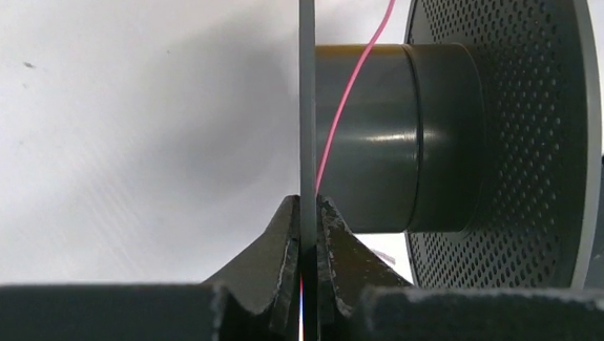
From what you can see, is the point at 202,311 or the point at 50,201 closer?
the point at 202,311

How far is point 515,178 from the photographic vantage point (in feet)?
0.478

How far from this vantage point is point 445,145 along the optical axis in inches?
6.83

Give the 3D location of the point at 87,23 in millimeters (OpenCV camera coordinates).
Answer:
(-144, -99, 307)

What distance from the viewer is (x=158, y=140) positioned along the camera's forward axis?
31.6 centimetres

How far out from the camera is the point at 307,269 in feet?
0.329

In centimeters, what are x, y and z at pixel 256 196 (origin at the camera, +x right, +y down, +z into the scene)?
(-3.2, 1.8, 32.7)

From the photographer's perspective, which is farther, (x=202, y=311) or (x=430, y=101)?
(x=430, y=101)

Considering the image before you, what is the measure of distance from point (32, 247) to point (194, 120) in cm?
13.4

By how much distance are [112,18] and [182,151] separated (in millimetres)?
102

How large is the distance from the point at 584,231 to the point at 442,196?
66mm

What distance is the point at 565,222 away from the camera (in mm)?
121

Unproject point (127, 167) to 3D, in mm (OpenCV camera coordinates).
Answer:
(-118, -2, 313)

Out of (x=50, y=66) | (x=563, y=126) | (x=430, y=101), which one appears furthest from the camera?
(x=50, y=66)

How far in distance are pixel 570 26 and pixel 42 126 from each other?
1.008 ft

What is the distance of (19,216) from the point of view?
0.997ft

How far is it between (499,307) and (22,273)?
341mm

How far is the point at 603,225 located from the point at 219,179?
1.044ft

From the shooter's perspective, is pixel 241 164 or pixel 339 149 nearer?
pixel 339 149

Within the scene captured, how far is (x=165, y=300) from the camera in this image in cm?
3.4

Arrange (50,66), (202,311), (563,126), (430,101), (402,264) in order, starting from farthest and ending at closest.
(402,264)
(50,66)
(430,101)
(563,126)
(202,311)

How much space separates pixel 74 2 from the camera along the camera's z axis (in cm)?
30.5

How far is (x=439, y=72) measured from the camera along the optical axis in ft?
0.586
